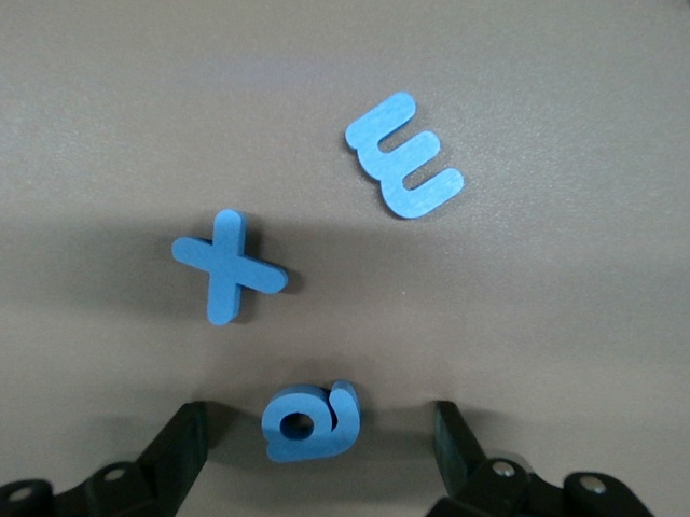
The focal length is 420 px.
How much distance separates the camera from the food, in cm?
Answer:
Food not found
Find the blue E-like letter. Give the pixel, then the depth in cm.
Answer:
(408, 156), 12.9 cm
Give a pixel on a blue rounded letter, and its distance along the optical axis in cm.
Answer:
(311, 423), 14.5 cm
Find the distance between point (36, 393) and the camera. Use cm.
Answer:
14.6 cm
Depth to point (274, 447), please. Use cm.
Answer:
13.8 cm
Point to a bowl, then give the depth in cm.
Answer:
Can't see any bowl
